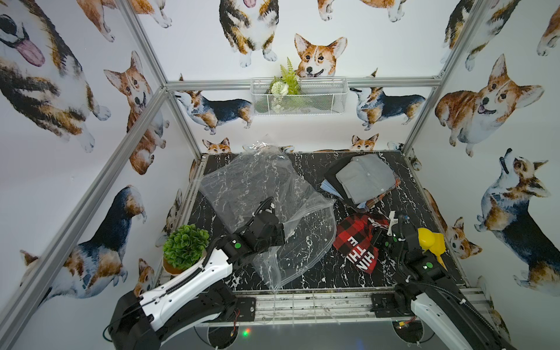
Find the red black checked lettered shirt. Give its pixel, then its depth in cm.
(352, 238), 88.0 cm
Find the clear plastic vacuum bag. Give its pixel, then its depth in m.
(238, 183), 1.116 m
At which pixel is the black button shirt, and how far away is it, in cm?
(328, 164), 119.6 cm
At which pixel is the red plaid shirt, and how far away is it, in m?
(370, 203), 1.012 m
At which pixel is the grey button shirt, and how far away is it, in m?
(362, 178), 0.966 m
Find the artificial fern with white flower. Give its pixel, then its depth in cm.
(286, 85), 83.2 cm
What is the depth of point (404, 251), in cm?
61.3
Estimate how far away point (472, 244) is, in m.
0.834
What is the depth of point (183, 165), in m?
1.221
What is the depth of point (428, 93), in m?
1.023
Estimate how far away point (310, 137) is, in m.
1.197
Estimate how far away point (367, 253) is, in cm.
82.2
